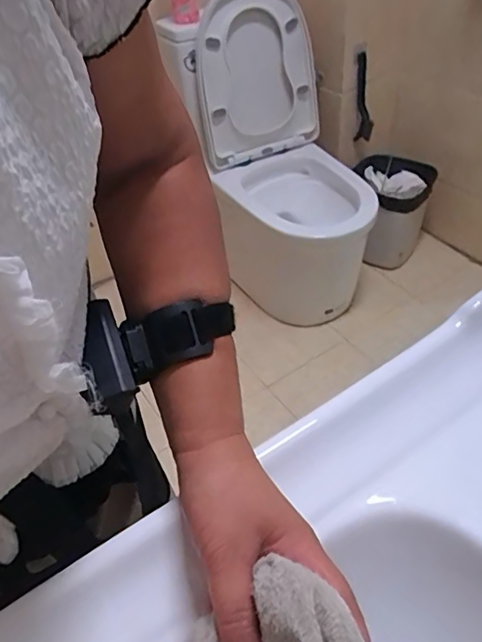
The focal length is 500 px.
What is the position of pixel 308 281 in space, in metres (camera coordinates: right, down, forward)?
(0.209, -0.122, 1.555)

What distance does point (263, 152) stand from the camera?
1.584 meters

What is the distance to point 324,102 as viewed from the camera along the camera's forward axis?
1602 millimetres

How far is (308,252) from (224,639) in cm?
135.5

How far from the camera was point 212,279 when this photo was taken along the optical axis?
0.322m

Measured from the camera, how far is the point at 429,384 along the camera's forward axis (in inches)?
17.16

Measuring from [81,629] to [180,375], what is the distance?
155 mm

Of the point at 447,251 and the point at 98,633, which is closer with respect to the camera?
the point at 98,633

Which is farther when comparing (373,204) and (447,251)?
(447,251)

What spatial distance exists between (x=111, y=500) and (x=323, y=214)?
1177mm

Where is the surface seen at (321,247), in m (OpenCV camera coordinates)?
(0.242, -0.222, 1.515)

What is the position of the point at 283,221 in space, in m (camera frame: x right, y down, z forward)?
(0.131, -0.311, 1.574)

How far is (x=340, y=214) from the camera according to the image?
1.483m

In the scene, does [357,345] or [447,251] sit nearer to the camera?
[357,345]

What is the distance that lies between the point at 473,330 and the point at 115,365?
0.295 metres

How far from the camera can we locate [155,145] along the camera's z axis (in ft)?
0.985

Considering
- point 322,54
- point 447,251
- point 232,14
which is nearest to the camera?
point 232,14

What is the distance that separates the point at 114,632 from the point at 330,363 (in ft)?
4.094

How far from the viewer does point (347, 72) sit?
1.525 m

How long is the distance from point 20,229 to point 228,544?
185 mm

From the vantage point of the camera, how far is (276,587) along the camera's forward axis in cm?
24.0

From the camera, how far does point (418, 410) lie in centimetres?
44.0

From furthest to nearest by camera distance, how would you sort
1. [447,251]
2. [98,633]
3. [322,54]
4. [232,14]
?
[447,251]
[322,54]
[232,14]
[98,633]
